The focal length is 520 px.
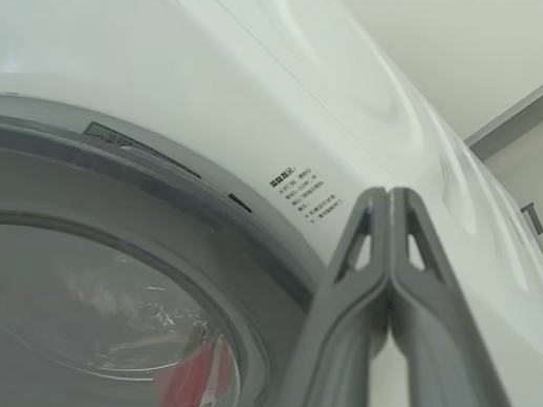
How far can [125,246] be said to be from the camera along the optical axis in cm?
36.5

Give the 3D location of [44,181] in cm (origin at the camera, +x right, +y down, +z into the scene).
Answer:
(-13.0, -1.4, 33.1)

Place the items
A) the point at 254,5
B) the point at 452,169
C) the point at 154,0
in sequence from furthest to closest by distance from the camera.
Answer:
the point at 452,169, the point at 254,5, the point at 154,0

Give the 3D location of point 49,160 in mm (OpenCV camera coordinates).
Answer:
(-122, -25, 315)

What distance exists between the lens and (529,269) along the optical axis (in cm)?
54.3

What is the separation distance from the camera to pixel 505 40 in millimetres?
795

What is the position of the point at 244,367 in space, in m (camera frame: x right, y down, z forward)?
(-0.020, 0.128, 0.437)

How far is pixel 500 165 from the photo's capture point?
0.89 metres

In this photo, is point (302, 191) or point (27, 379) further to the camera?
point (27, 379)

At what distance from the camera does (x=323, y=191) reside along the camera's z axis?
33.6 cm

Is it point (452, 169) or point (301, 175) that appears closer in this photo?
point (301, 175)

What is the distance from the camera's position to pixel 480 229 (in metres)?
0.48

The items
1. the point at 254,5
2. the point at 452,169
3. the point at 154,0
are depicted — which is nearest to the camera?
the point at 154,0

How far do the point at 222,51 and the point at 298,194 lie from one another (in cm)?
10.1

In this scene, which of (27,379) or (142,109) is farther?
(27,379)

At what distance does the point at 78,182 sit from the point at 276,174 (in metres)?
0.11

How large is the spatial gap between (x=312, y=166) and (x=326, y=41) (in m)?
0.17

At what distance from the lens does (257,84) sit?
0.999 ft

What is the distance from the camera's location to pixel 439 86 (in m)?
0.85

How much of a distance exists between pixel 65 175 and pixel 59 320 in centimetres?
24.3

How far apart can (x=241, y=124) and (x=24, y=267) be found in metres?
0.27

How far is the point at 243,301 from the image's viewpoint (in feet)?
1.20

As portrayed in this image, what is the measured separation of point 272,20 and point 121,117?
12.7 centimetres
